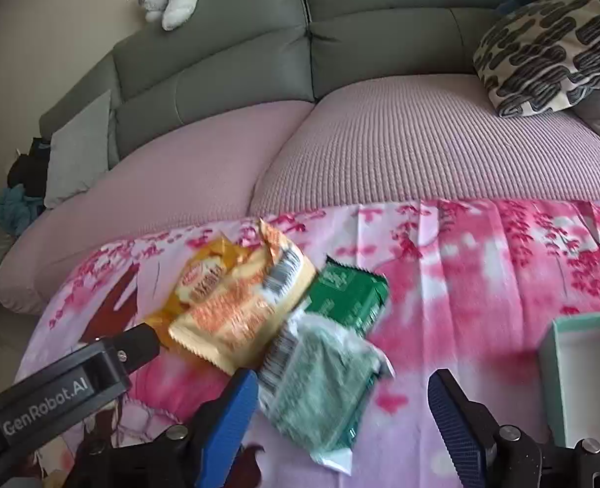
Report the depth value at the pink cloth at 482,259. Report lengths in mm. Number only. 194
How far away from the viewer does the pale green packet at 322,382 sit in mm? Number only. 124
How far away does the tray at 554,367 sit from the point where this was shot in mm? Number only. 102
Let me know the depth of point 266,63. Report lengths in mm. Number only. 758
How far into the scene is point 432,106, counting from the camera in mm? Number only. 405
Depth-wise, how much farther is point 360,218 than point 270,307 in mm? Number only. 99
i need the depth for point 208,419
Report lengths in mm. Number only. 76
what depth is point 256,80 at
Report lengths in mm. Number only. 780
